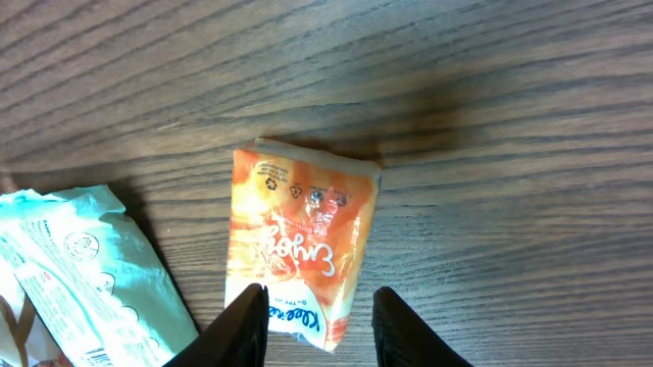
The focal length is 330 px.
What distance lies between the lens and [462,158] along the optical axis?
0.122 m

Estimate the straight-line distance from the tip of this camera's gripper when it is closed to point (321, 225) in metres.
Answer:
0.027

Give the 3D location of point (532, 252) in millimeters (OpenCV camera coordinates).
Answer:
(81, 28, 128)

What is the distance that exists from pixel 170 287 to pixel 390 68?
14.7cm

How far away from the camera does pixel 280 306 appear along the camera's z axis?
126 mm

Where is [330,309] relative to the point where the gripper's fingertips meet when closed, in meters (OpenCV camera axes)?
(0.003, 0.012, 0.027)

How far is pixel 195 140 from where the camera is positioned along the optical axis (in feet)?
0.465

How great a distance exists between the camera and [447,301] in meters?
0.143

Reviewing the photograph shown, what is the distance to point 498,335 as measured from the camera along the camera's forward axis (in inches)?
5.66

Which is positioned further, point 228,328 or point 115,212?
point 115,212

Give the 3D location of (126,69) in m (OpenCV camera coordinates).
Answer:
(-0.083, -0.047, 0.137)

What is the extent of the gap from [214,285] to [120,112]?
0.093 metres

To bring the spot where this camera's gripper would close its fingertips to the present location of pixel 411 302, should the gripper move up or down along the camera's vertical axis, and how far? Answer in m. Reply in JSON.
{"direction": "down", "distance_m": 0.019}

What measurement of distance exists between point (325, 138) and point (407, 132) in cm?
3.1

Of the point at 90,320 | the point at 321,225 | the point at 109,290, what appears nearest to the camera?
the point at 321,225

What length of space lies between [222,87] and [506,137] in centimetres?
10.8

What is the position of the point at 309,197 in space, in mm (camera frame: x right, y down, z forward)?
(-5, 5, 112)

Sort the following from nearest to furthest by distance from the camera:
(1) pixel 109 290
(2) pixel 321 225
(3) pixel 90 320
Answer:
(2) pixel 321 225, (1) pixel 109 290, (3) pixel 90 320

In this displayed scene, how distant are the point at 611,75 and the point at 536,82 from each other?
0.071 ft

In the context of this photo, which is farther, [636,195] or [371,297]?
[371,297]

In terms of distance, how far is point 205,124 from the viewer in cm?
13.8

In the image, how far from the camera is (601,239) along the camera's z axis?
122 mm

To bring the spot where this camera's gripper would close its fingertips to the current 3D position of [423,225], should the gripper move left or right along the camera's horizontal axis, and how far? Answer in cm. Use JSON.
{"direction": "right", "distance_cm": 4.1}

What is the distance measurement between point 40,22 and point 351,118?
0.451 feet

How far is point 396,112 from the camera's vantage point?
122 mm

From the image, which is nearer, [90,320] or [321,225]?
[321,225]

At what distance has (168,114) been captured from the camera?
0.140 meters
